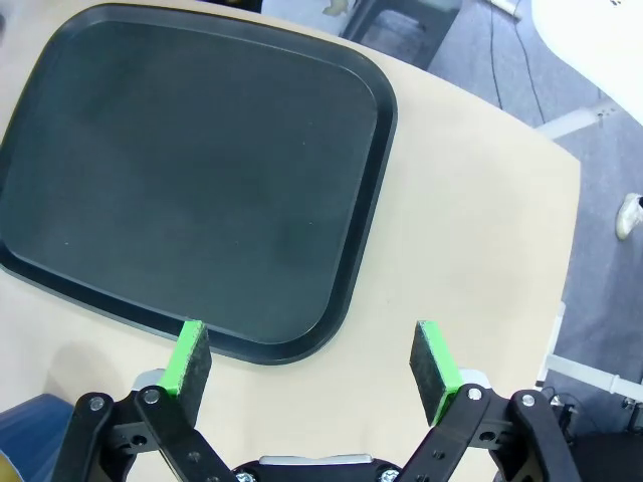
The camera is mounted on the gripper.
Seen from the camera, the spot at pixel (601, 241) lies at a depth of 135.1 cm.
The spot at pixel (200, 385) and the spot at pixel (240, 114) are 22.4 cm apart.
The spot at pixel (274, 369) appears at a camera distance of 27.9 cm.
